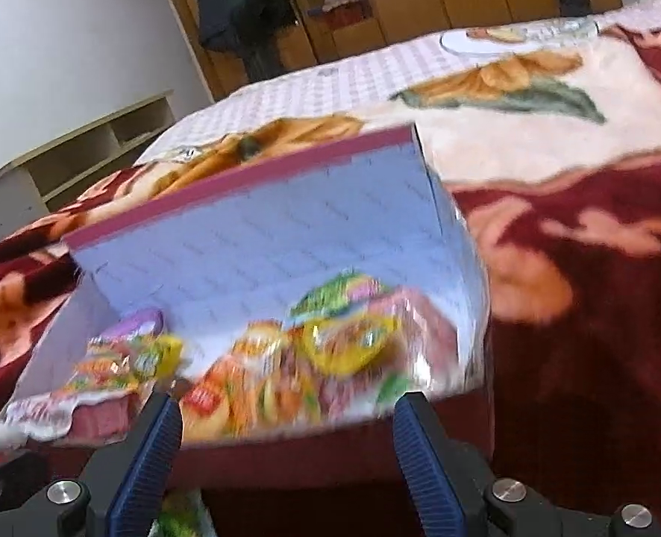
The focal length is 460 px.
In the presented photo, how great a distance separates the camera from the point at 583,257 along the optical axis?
0.222 m

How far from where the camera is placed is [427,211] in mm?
284

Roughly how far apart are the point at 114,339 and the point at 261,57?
3.242 m

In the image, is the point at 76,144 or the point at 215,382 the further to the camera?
the point at 76,144

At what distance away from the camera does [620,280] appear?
198 millimetres

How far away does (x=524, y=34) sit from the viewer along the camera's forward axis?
0.770 meters

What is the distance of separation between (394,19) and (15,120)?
2128 mm

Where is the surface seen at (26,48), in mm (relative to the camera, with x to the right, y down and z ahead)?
(-1389, -1058, 1619)

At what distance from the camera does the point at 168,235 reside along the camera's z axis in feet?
1.015

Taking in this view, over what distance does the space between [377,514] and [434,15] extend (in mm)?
2821

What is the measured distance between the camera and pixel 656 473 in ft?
0.431

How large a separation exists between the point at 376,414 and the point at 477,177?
12.21 inches

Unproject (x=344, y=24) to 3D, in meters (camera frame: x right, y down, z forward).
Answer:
(0.120, -1.625, 2.765)

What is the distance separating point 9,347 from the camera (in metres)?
0.387

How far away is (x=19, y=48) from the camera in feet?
5.173

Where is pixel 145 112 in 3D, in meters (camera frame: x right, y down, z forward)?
(-0.881, -0.765, 2.001)

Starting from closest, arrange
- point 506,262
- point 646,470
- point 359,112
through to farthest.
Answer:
point 646,470
point 506,262
point 359,112

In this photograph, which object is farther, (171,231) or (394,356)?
(171,231)

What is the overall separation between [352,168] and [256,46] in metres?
3.227

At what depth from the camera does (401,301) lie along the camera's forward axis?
0.205 metres

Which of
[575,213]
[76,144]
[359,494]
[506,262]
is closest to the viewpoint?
[359,494]

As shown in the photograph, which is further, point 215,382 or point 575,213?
point 575,213

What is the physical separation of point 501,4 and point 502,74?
88.63 inches
